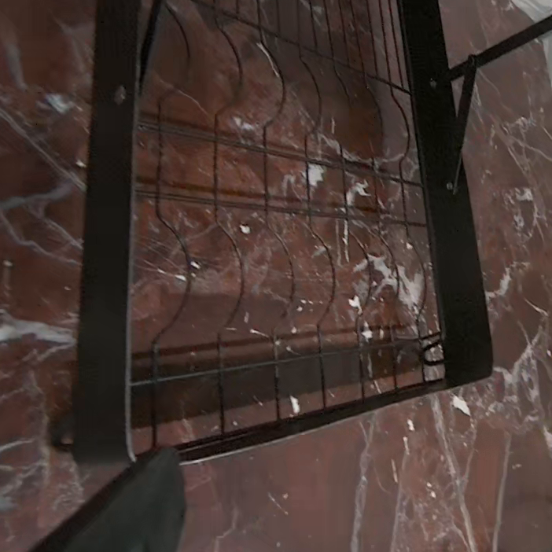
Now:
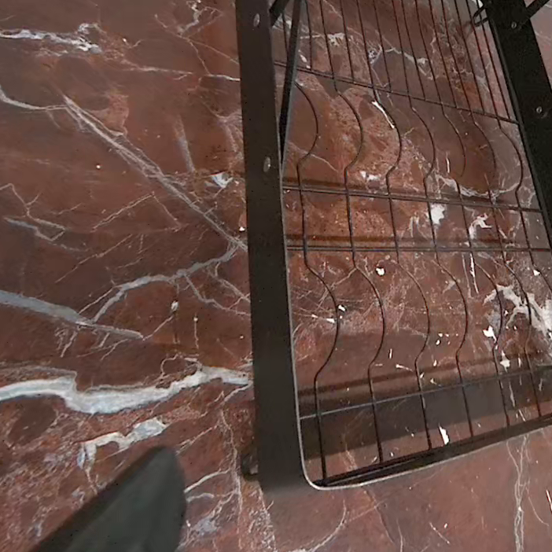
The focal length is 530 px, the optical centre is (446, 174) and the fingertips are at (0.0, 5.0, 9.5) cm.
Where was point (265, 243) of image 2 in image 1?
[107, 183]
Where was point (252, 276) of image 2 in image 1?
[88, 219]
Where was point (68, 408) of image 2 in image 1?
out of view
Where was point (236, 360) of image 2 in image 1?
[57, 314]
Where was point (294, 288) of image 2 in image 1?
[139, 238]
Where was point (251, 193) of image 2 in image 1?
[96, 123]
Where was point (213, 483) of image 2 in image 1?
[13, 453]
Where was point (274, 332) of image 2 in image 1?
[108, 285]
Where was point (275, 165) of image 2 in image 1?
[130, 96]
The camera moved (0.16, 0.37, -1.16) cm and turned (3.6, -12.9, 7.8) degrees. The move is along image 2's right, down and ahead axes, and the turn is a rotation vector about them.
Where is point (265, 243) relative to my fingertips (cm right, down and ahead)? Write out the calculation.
In image 1: (107, 183)
Lens distortion: small
With the camera's turn undone = (107, 183) rotated by (-3.6, 12.9, -7.8) degrees = (261, 248)
Shift in y = 248 - 243 = 5 px, too small to triangulate
Depth: about 28.3 cm
Right of the camera: about -9.7 cm
Down from the camera: about 3.5 cm
Offset = (right, down, depth) - fingertips = (-9.7, 3.5, 28.3) - (0.0, 5.0, 9.5) = (-9.7, -1.5, 18.8) cm
Would the fingertips close on that exact spot? no
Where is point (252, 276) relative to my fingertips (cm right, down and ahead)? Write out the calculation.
In image 1: (88, 219)
Lens distortion: small
With the camera's turn undone = (88, 219) rotated by (-3.6, 12.9, -7.8) degrees = (249, 282)
Shift in y = 282 - 276 = 6 px, too small to triangulate
Depth: about 28.9 cm
Right of the camera: about -10.6 cm
Down from the camera: about 5.2 cm
Offset = (right, down, depth) - fingertips = (-10.6, 5.2, 28.9) - (0.0, 5.0, 9.5) = (-10.6, 0.2, 19.4) cm
Would the fingertips close on that exact spot? no
